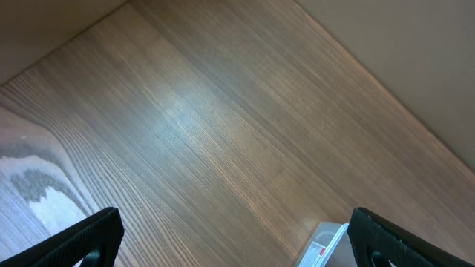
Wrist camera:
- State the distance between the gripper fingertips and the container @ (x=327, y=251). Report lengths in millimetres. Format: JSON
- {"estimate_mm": 309}
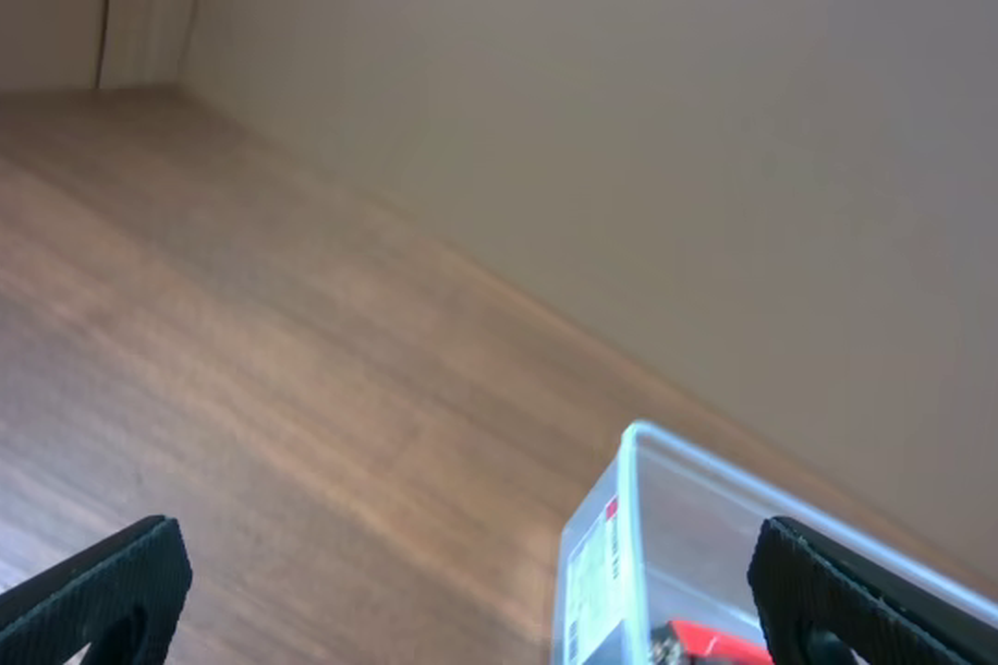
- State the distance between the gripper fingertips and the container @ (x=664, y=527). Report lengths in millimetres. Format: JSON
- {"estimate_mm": 345}
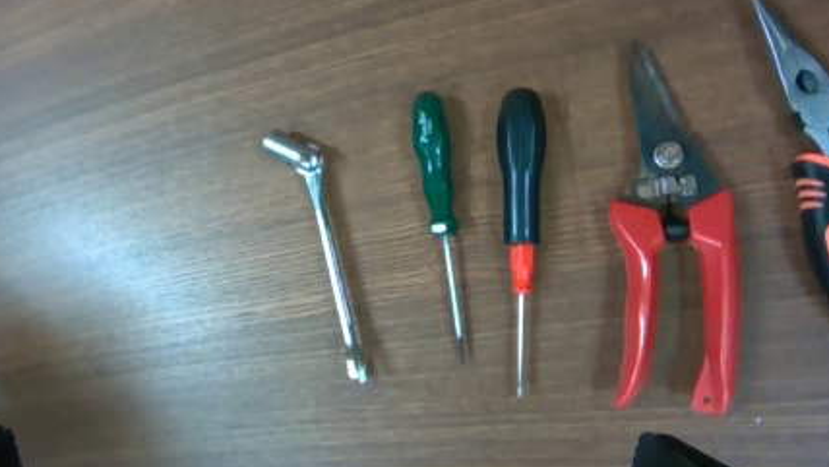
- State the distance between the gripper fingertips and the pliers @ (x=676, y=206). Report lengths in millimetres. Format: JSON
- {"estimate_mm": 252}
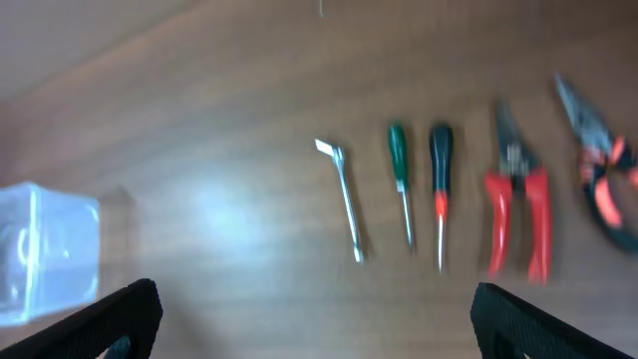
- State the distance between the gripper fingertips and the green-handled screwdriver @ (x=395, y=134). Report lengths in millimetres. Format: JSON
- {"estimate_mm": 274}
